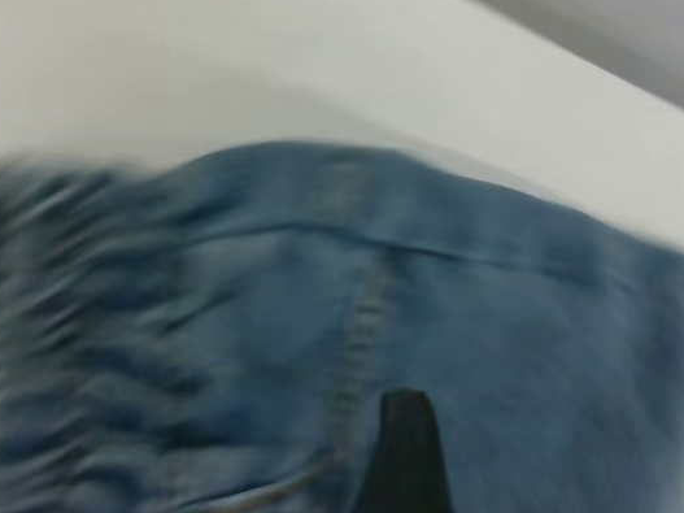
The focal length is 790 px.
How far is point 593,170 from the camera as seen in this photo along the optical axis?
0.38m

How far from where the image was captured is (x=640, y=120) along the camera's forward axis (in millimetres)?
407

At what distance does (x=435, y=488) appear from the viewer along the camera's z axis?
9.7 centimetres

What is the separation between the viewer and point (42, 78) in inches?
10.71

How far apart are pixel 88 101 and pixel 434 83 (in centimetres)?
14.9

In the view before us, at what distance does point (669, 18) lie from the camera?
0.41 m

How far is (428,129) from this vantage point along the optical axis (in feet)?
1.13

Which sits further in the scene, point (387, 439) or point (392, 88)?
point (392, 88)

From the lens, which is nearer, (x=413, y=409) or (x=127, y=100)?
(x=413, y=409)

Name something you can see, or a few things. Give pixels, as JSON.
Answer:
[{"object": "waistband ruffles", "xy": [40, 373]}]

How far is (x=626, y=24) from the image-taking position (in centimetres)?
41.4

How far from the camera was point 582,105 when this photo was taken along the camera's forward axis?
389mm

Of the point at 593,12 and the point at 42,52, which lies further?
the point at 593,12

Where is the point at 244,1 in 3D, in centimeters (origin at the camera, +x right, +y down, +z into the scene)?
(-3.8, -9.9, 31.1)

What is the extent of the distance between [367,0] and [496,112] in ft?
0.26

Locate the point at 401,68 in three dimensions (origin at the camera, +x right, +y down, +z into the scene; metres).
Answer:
(0.025, -0.081, 0.342)

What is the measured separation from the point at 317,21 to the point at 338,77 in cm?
2.4

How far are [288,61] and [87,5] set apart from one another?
76 mm
